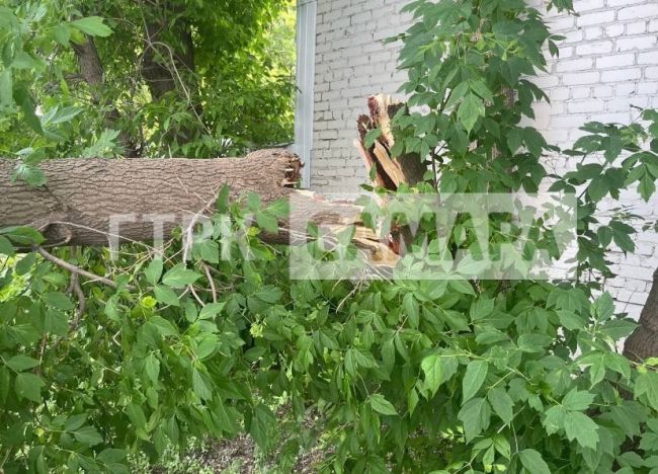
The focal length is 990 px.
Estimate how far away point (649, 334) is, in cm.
427.0
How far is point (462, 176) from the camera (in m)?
4.126
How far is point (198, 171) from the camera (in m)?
4.115
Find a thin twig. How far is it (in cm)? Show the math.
Location: (76, 268)
Edge pixels: (34, 249), (132, 289)
Size in the image = √((132 - 34)² + (289 - 249)²) = 106 px
Actual size ≈ 39.2 cm
Depth = focal length × actual size / size in the image = 990 × 39.2 / 106 = 366.1 cm
